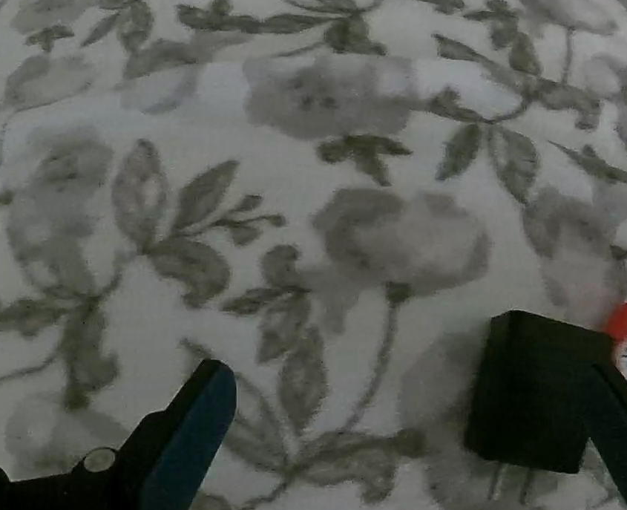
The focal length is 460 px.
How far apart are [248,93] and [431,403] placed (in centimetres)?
14.5

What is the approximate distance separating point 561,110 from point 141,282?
199mm

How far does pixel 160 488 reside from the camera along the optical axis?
7.7 centimetres

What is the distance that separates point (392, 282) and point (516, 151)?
0.08 meters

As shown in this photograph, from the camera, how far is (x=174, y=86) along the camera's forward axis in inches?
7.58

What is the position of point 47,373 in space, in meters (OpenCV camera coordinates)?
(-0.113, 0.048, 0.162)

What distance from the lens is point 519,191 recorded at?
0.572 feet

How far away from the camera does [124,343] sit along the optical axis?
0.17 m

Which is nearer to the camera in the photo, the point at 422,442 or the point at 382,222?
the point at 422,442

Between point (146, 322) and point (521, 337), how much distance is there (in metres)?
0.14

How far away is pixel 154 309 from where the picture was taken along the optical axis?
169 millimetres

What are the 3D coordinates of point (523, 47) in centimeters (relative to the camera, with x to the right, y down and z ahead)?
(10.4, -10.8, 20.0)

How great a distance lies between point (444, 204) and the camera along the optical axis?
0.577 feet

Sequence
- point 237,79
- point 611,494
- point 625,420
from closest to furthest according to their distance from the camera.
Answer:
point 625,420, point 611,494, point 237,79

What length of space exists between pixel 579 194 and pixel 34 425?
0.25m

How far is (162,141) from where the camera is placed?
0.19m

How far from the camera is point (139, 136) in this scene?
0.19m

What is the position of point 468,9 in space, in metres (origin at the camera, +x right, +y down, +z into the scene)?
(0.078, -0.132, 0.209)

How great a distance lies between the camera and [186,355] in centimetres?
16.3

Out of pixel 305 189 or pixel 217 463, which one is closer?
pixel 217 463

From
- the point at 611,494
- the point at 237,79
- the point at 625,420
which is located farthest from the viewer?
the point at 237,79

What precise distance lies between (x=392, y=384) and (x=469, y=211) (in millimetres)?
75

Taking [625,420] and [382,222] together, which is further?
[382,222]
